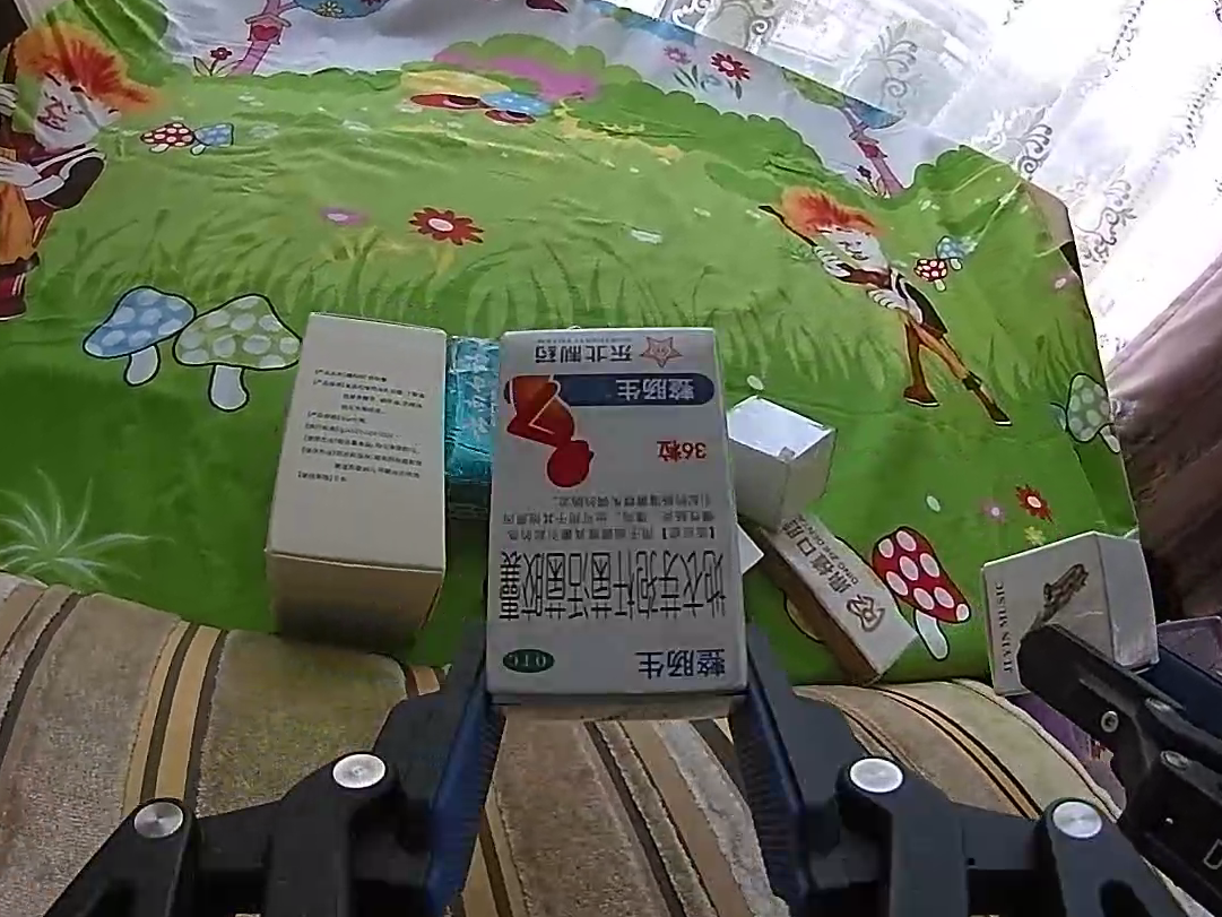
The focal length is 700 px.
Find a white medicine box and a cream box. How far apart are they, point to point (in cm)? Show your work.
White medicine box: at (613, 510), depth: about 10.8 cm
Cream box: at (361, 491), depth: about 18.3 cm
Offset in the image plane: about 6.9 cm
Depth offset = 18.3 - 10.8 = 7.5 cm
Straight-line distance = sqrt(offset in the image plane^2 + depth offset^2) = sqrt(6.9^2 + 7.5^2) = 10.2 cm
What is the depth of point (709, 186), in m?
0.51
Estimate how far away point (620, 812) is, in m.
0.15
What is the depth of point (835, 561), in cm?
28.3
